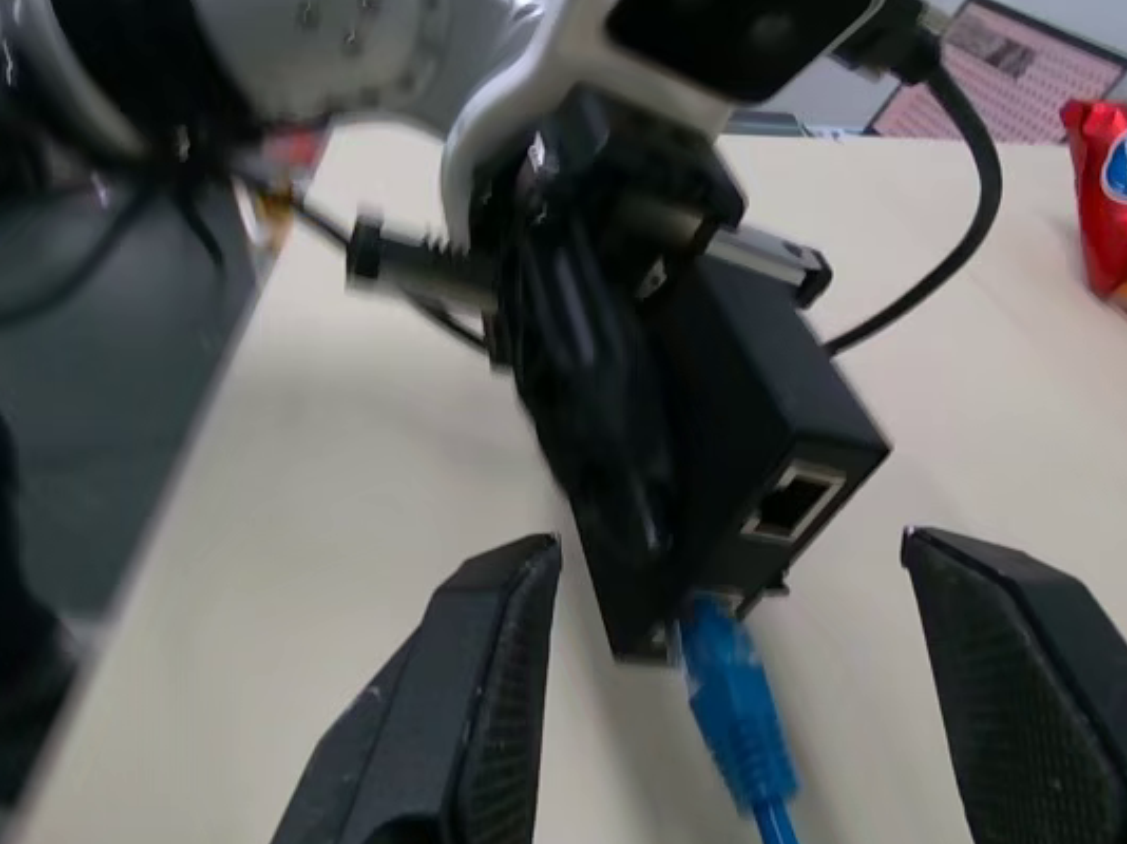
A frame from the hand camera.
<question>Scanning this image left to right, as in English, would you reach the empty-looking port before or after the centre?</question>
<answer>After</answer>
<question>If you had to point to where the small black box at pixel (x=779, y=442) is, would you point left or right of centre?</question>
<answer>Right</answer>
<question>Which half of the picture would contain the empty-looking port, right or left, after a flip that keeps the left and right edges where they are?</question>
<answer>Right</answer>
